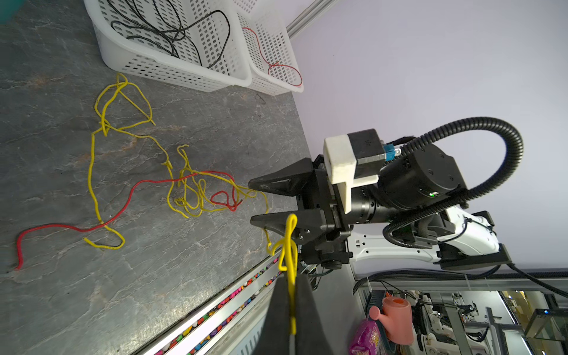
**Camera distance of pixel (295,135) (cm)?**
74.4 cm.

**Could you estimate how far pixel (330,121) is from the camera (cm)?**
82.4 cm.

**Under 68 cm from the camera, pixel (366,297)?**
No.

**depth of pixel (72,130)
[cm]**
26.5 cm.

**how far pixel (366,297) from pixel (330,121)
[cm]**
71.7 cm.

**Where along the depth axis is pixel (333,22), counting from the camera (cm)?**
77.0 cm.

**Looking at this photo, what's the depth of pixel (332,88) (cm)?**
80.3 cm.

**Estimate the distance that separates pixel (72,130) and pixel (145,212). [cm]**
13.5 cm.

